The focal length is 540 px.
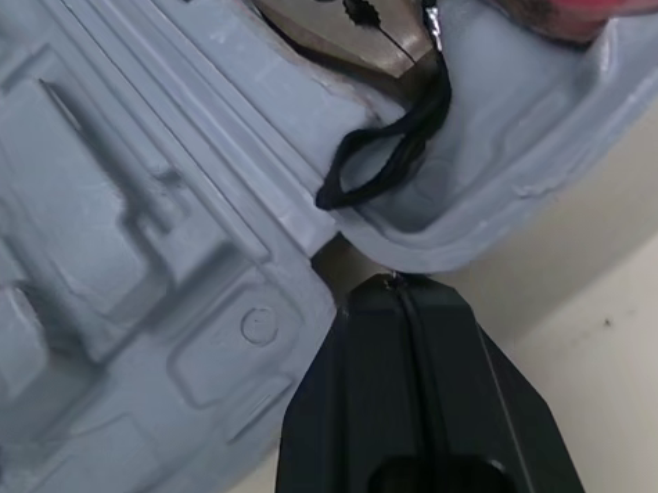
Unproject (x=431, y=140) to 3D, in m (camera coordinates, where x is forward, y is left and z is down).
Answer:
(0.105, -0.020, -0.021)

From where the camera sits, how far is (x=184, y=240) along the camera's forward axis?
11.2 cm

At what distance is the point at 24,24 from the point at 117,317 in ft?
0.281

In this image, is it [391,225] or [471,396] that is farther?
[391,225]

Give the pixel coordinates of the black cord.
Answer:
(392, 136)

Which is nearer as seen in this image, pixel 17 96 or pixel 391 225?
pixel 391 225

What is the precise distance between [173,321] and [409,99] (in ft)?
0.213

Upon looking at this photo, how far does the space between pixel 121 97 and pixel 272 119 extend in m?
0.039

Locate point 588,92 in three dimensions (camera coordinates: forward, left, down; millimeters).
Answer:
(95, -46, -28)

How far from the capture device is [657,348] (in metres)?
0.095

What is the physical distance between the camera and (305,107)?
10.9 centimetres

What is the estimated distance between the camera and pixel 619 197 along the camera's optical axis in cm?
10.2

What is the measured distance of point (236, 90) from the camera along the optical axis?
0.371 ft

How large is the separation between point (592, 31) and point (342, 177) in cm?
5.4

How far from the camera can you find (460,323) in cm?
7.5

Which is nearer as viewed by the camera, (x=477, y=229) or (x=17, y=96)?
(x=477, y=229)

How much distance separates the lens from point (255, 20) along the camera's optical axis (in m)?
0.118

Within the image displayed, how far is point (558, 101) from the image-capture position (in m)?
0.099
